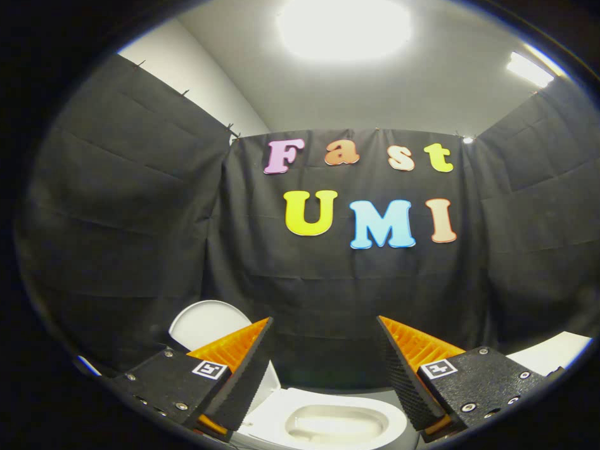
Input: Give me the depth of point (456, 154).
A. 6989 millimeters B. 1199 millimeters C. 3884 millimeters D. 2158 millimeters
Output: B. 1199 millimeters
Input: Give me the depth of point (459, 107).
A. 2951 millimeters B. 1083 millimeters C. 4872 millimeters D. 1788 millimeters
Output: D. 1788 millimeters
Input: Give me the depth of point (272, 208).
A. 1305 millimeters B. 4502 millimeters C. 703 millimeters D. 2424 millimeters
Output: A. 1305 millimeters
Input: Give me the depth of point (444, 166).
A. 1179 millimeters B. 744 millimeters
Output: A. 1179 millimeters
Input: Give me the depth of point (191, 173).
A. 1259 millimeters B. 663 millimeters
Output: A. 1259 millimeters
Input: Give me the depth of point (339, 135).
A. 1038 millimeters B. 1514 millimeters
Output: B. 1514 millimeters
